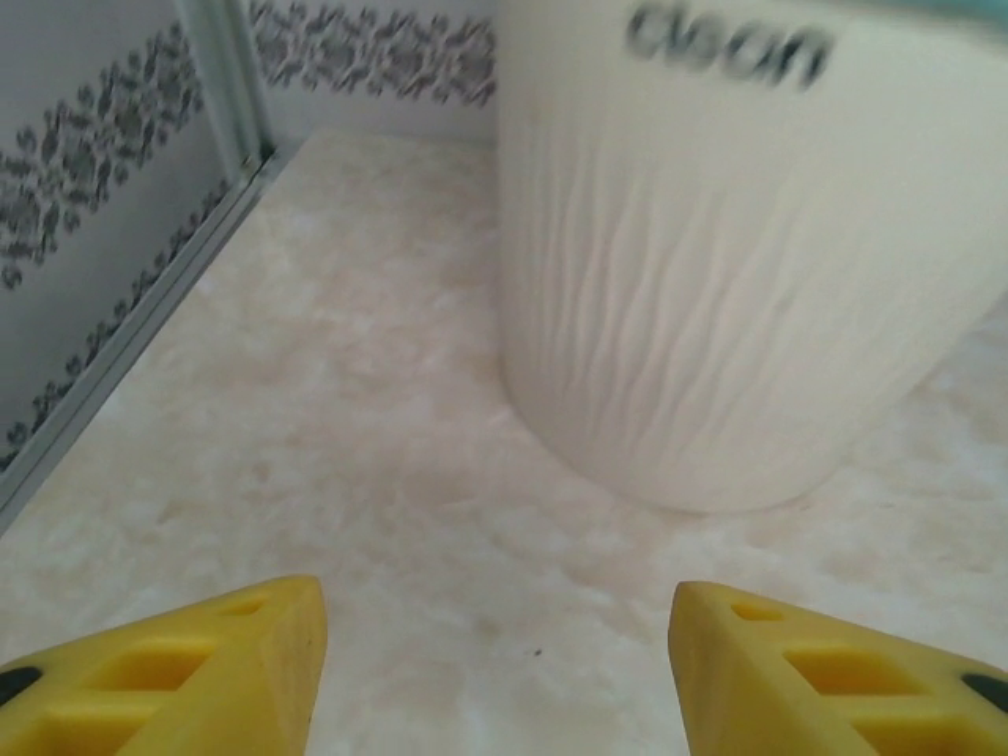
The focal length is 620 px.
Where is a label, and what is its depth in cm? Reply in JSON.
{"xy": [753, 51], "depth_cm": 15.1}
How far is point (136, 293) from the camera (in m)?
0.481
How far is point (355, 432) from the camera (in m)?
0.352
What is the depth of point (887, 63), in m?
0.143
